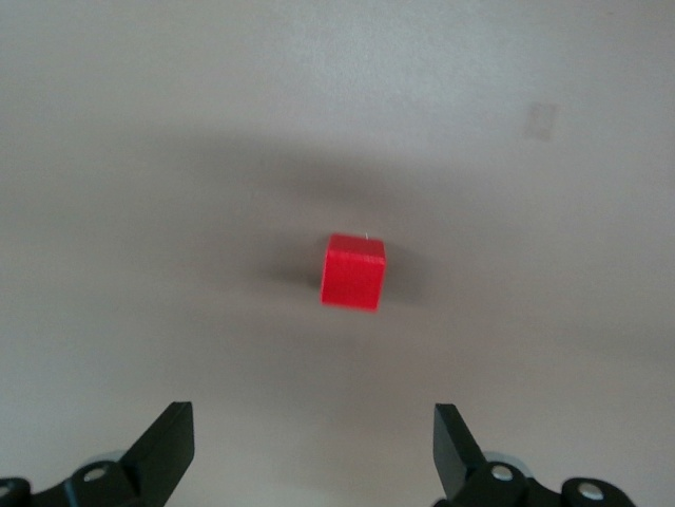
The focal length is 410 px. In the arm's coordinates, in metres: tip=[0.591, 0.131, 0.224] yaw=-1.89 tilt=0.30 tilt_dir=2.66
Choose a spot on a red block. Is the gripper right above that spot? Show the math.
Red block: pixel (354, 263)
Where the gripper would land: (338, 252)
Gap right in the image ≈ 0.013 m
Gap up in the image ≈ -0.008 m
Image right, in the arm's axes = (cos(yaw), sin(yaw)) = (cos(-1.89), sin(-1.89)) = (-0.314, -0.949)
Image up, in the arm's axes = (-sin(yaw), cos(yaw)) = (0.949, -0.314)
Move = gap right × image right + gap up × image up = 0.013 × (-0.314, -0.949) + (-0.008) × (0.949, -0.314) = (-0.012, -0.010) m
Goal = tip + move = (0.591, 0.131) + (-0.012, -0.010) = (0.579, 0.121) m
Distance to move = √((-0.012)² + (-0.010)²) = 0.016 m
Lined up (within 0.02 m)? 0.016 < 0.02, so yes
